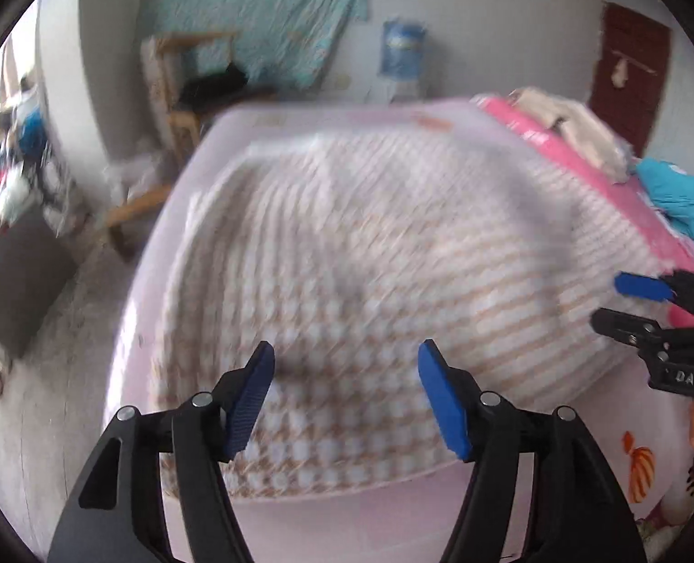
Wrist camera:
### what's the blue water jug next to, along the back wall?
a hanging teal patterned cloth

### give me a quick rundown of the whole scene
A pale checked, textured cloth is spread over a light pinkish surface, with black gripper fingers with blue pads in the foreground and another gripper at the right edge. Behind it are a wooden chair with something dark on it, a hanging teal cloth, a blue water jug and a dark reddish-brown door. More fabric, including pink, cream and turquoise pieces, lies along the right side.

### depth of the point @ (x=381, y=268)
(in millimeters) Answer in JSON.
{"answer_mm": 178}

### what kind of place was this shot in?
It looks like a lived-in room in a home, with a bare grey floor and pale walls.

